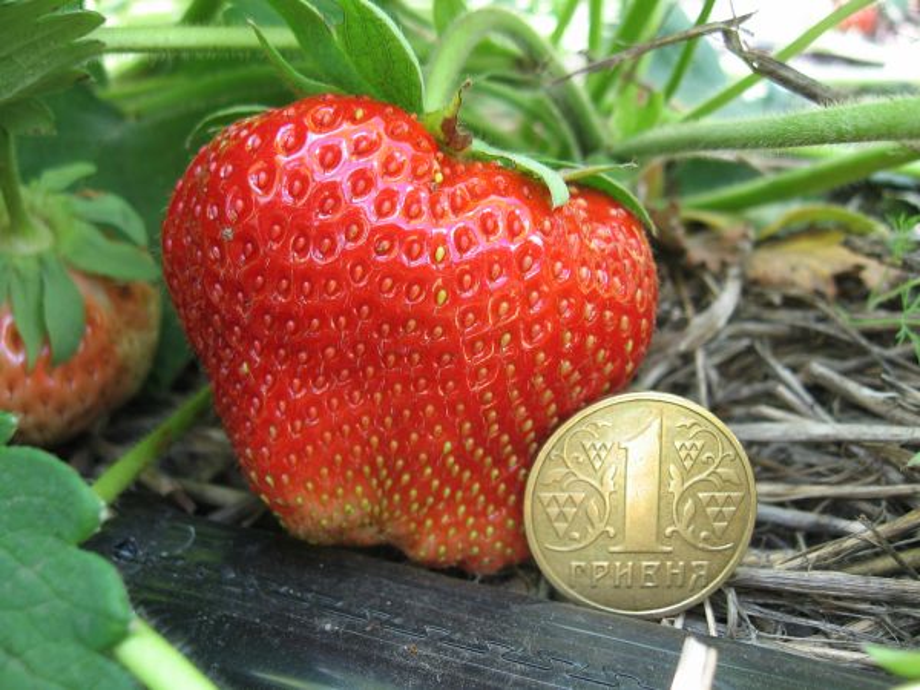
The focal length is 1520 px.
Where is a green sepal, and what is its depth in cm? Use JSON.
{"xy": [26, 304], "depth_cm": 19.2}
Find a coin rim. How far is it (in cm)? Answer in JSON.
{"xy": [589, 413], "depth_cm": 17.5}
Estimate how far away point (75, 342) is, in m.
0.193
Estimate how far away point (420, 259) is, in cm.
16.4
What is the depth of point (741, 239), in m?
0.222
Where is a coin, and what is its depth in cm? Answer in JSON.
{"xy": [641, 506], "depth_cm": 17.4}
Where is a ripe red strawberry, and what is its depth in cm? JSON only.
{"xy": [397, 321], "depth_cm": 16.6}
